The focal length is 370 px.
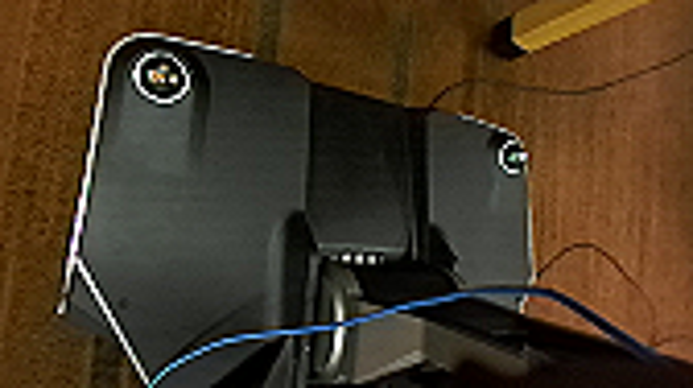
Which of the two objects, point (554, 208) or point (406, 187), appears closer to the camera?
point (406, 187)

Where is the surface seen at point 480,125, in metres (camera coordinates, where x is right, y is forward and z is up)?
(0.221, 0.618, 0.113)

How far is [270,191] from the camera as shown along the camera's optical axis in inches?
17.49

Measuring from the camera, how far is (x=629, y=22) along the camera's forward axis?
1.364m

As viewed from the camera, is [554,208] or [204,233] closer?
[204,233]

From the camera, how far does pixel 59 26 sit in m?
0.598

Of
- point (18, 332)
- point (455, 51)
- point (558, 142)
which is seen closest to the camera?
point (18, 332)

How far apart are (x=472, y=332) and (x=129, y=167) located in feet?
1.199

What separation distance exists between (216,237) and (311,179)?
14.3 centimetres

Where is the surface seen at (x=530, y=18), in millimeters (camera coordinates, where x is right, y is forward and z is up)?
(460, 938, 441)

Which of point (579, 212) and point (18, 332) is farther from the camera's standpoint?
point (579, 212)

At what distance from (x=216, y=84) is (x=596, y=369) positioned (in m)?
0.434

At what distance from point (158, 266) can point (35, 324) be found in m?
0.333

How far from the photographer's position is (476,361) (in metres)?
0.292

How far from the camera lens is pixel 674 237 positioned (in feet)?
4.634

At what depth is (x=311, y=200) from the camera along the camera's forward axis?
493 millimetres

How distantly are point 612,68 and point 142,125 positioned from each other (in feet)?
4.913

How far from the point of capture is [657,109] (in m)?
1.415

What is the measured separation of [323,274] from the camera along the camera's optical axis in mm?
409

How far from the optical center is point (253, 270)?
43.0cm

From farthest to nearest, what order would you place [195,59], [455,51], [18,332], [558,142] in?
[558,142] > [455,51] > [18,332] > [195,59]

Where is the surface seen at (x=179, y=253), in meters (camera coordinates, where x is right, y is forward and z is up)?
(-0.181, 0.406, -0.065)

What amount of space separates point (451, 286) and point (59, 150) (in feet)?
2.023
